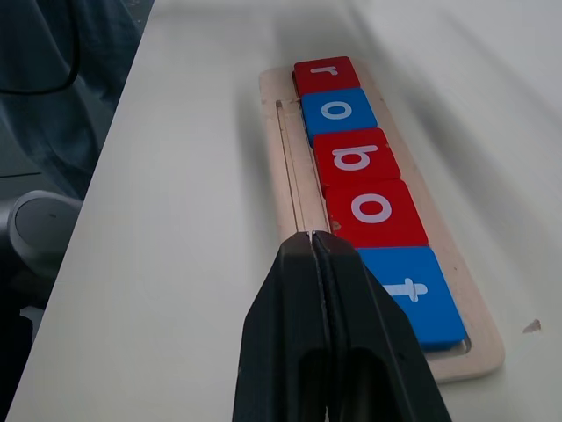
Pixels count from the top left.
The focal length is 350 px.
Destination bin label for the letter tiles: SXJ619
Input: I'd like to know the distance between the wooden tray located at (274, 132) and the spot at pixel (207, 132). In cm, please.
Output: 4.3
Input: What's the depth of the spot at pixel (413, 61) in this frame, in cm?
Output: 21.3
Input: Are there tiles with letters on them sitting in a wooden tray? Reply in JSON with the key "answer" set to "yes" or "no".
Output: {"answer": "yes"}
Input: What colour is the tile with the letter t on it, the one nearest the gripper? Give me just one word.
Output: Blue
Input: What's the distance to the spot at pixel (194, 323) from the camera position, in cm?
Output: 11.7
Input: Could you estimate how far the wooden tray located at (274, 132) is from the camera, in cm?
Output: 15.8
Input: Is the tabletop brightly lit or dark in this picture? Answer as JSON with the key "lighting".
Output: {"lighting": "bright"}
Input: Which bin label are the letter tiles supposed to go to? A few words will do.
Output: Bin label SXJ619
